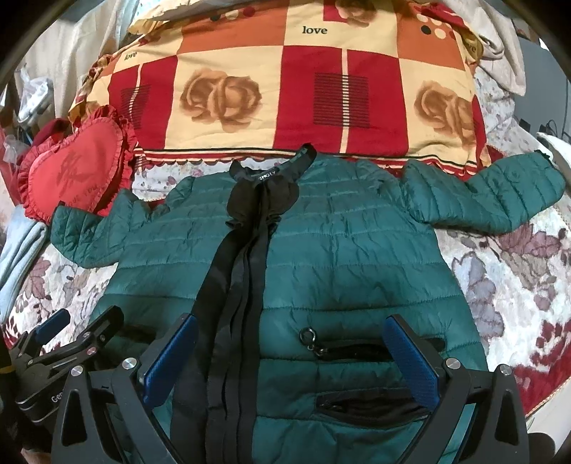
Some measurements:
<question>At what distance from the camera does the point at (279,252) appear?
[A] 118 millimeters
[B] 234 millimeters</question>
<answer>B</answer>
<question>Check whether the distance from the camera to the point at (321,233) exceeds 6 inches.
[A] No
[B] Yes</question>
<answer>B</answer>
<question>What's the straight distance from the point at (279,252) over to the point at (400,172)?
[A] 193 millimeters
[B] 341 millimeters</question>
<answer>B</answer>
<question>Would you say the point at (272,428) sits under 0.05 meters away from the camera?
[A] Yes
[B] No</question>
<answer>B</answer>
